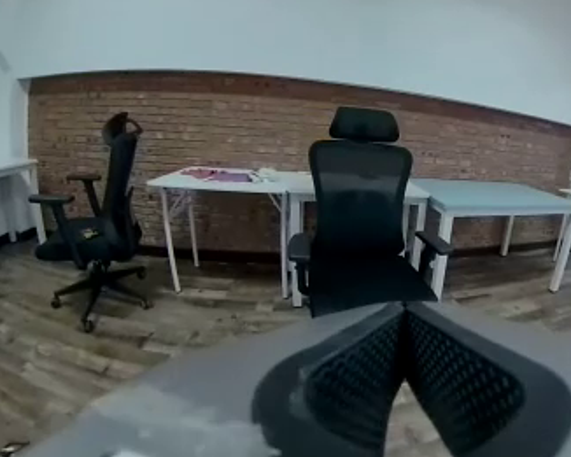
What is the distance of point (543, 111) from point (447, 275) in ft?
5.646

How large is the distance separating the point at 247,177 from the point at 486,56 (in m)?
1.963

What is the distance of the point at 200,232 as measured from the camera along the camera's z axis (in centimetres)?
220.5

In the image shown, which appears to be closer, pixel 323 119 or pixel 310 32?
pixel 310 32

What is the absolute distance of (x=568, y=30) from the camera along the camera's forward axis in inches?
39.29

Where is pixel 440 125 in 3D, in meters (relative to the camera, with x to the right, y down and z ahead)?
(1.156, -0.790, 1.680)

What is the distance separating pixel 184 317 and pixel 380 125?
59.90 inches

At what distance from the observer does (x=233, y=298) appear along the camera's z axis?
1.808 metres

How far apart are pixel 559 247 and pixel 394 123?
7.328 ft

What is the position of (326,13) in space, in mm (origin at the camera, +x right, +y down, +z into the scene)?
(157, -1410, 1413)

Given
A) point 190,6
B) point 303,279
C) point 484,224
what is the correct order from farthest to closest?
point 484,224 > point 190,6 > point 303,279

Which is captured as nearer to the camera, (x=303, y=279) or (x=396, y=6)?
(x=303, y=279)

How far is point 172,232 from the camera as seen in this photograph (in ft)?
7.346

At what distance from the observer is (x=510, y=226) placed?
1.839 metres

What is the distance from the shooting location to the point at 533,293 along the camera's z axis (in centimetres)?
139.2

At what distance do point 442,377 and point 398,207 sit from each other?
123.7 cm

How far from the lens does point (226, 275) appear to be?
206.7 cm

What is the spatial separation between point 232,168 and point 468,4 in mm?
2194

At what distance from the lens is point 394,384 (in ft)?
0.338

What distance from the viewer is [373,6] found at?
1339 mm

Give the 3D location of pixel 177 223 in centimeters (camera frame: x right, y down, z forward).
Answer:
(-84.5, -2.4, 220.7)

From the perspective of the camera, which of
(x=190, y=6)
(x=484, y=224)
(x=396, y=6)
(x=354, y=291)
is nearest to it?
(x=354, y=291)

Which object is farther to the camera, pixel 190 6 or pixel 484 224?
pixel 484 224
